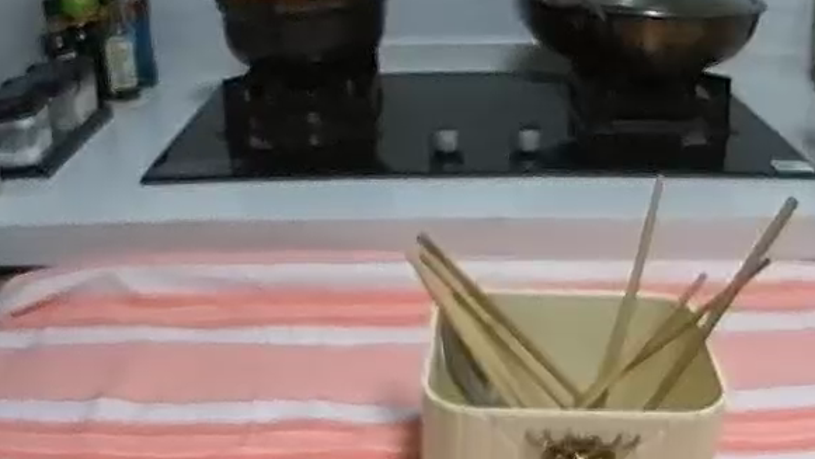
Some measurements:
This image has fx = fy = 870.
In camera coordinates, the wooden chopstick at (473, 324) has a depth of 20.4 inches.
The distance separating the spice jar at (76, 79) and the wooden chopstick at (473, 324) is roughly 30.7 inches.
